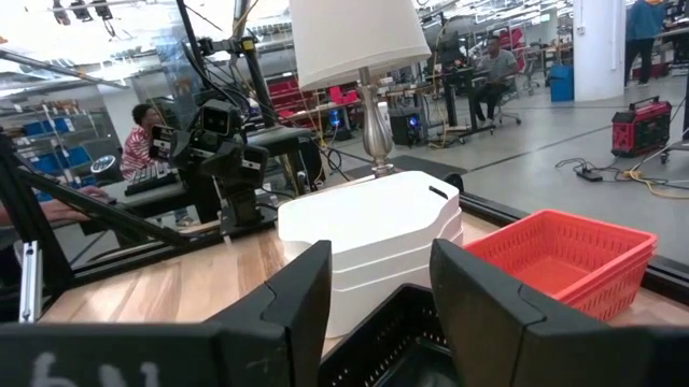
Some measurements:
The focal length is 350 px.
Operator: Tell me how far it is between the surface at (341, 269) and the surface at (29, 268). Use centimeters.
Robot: They're about 62.4 cm apart.
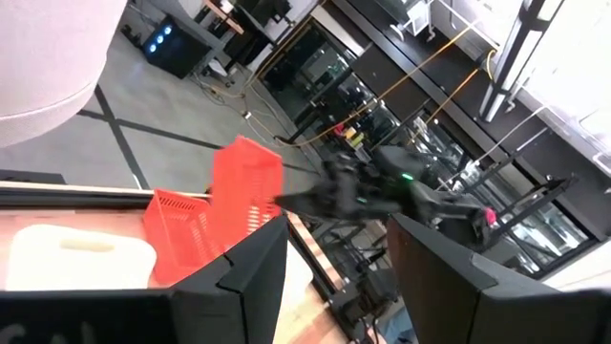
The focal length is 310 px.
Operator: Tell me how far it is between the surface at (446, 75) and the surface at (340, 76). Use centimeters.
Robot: They're about 143.4 cm apart.
